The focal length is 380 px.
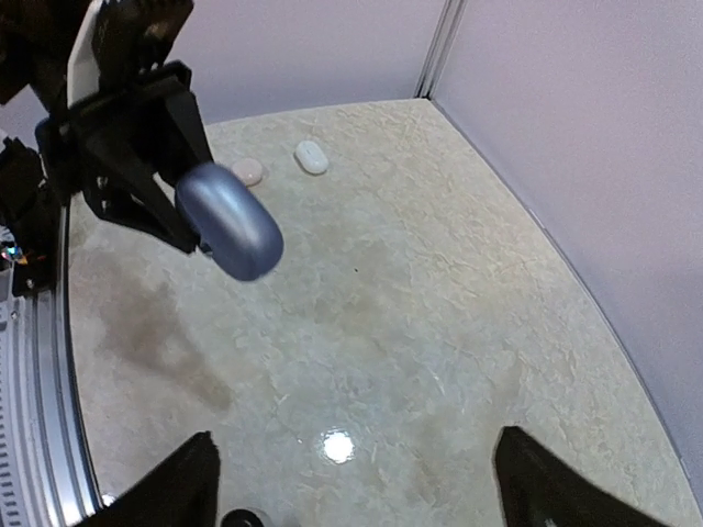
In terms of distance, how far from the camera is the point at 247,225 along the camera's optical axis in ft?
0.514

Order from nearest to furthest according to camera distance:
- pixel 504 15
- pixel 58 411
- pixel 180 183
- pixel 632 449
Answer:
pixel 180 183, pixel 58 411, pixel 632 449, pixel 504 15

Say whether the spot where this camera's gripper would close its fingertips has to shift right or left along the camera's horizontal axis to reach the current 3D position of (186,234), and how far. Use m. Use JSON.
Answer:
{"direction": "left", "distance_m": 0.082}

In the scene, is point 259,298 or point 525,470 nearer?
point 525,470

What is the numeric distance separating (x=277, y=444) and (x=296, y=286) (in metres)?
0.184

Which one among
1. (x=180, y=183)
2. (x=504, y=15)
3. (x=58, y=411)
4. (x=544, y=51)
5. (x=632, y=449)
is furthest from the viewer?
(x=504, y=15)

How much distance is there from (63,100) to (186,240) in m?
0.125

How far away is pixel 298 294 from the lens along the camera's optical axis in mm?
435

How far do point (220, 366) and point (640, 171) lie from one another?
0.595 m

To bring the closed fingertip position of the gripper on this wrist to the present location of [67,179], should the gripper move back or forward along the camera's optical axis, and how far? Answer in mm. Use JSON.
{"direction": "forward", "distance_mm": 67}

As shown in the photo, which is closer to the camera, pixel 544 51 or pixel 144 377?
pixel 144 377

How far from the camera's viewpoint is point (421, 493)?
1.078 feet

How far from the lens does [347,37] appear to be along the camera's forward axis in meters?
0.613

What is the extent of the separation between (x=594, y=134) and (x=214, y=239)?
55.2 cm

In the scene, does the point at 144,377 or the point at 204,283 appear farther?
the point at 204,283

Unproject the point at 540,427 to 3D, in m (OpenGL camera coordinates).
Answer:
(0.229, -0.202, -0.387)

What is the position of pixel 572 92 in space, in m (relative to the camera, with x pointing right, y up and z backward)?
(0.340, 0.262, -0.472)

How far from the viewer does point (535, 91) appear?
53.5cm

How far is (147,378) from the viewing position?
34.2 cm

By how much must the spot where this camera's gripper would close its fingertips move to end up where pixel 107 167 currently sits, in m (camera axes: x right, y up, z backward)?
(-0.120, 0.098, -0.056)

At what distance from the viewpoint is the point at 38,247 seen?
0.377 m

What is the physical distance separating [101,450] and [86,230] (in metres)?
0.294

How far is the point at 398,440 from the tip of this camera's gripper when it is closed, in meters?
0.300

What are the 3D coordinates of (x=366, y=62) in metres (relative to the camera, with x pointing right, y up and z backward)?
(0.026, 0.400, -0.677)

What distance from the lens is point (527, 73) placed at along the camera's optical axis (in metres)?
0.534

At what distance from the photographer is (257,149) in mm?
563

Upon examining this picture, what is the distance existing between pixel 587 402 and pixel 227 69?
0.759 m
